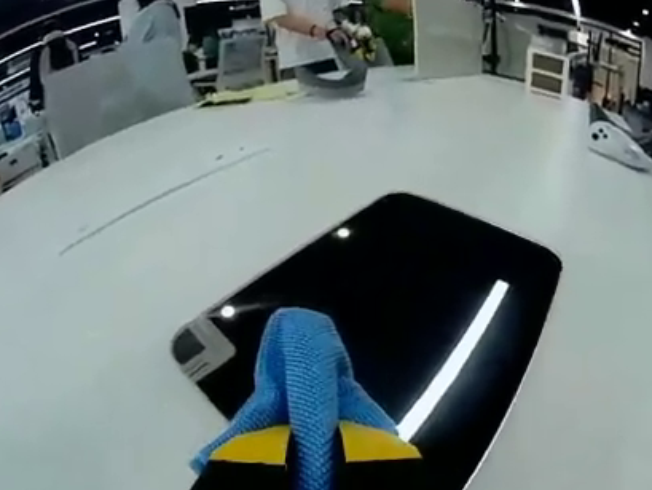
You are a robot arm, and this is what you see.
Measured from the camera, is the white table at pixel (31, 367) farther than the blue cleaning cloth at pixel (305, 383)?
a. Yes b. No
a

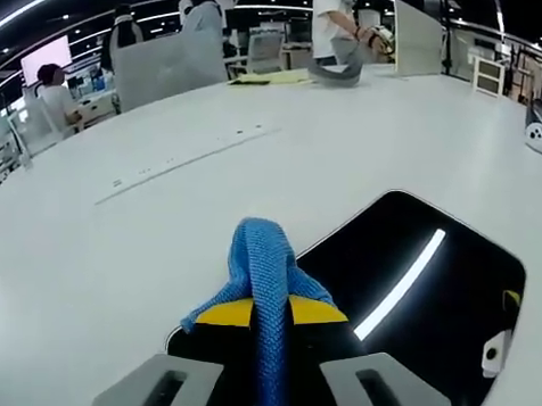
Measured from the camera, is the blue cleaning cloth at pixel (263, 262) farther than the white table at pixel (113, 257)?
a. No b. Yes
a

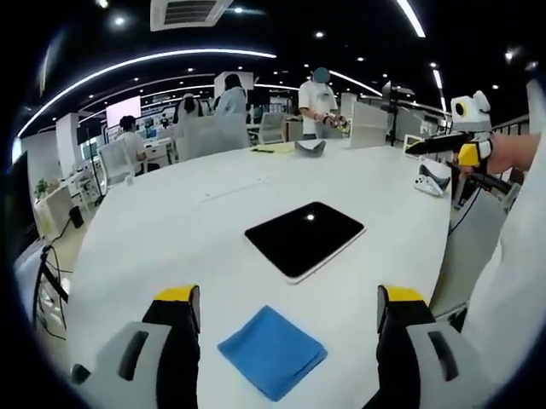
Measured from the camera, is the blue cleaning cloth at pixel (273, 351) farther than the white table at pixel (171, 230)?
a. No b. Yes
a

